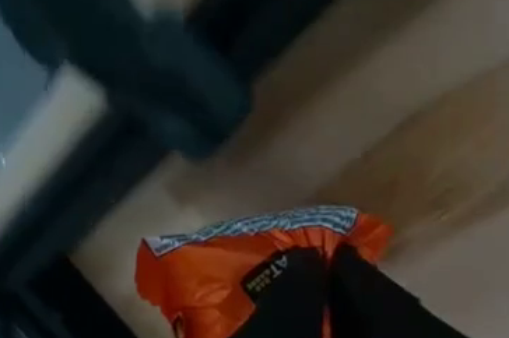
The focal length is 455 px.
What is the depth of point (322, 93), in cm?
11.8
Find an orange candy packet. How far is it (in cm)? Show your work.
Location: (242, 263)
Edge pixels: (159, 308), (337, 206)
Size in the image = √((337 - 159)² + (308 - 206)²) = 205 px
True size ≈ 5.1 cm
Distance = focal length × true size / size in the image = 455 × 5.1 / 205 = 11.3 cm
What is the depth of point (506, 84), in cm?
10.4
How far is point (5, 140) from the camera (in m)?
0.161
